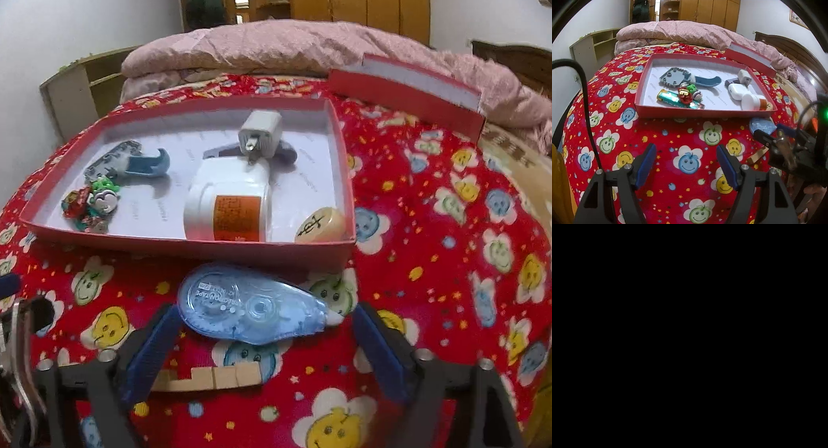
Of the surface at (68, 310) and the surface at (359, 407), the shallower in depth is the surface at (359, 407).
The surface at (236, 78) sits 48.2 centimetres from the camera.
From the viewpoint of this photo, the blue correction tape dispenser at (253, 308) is 11.2 centimetres away.
